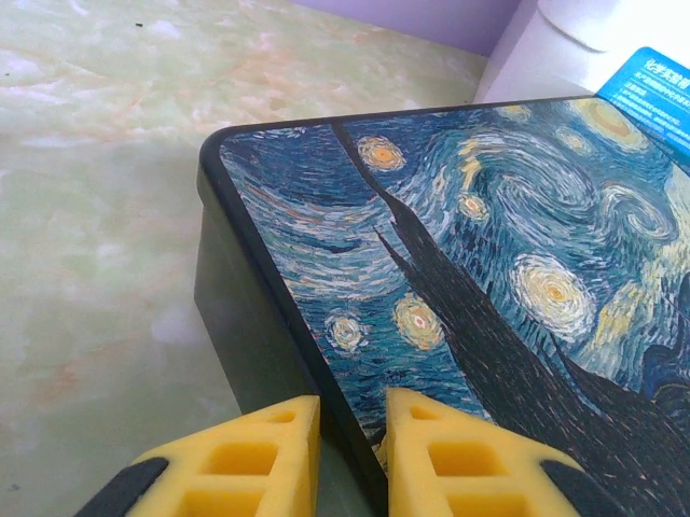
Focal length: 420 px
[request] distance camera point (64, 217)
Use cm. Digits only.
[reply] 17.6
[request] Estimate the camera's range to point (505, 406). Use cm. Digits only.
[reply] 10.0
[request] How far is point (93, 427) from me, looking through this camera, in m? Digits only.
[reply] 0.140
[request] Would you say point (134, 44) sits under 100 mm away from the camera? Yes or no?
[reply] no
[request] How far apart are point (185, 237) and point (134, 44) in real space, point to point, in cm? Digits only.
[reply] 14.1
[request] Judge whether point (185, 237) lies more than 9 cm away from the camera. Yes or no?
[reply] yes
